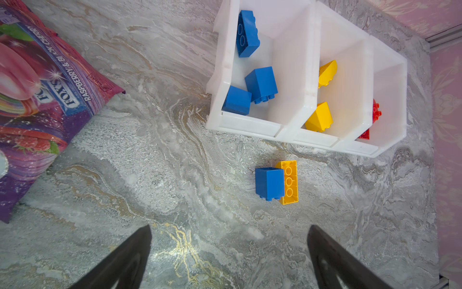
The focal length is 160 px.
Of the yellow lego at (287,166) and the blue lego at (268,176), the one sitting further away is the yellow lego.
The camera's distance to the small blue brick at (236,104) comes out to 23.6 cm.
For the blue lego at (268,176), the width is 4.3 cm.
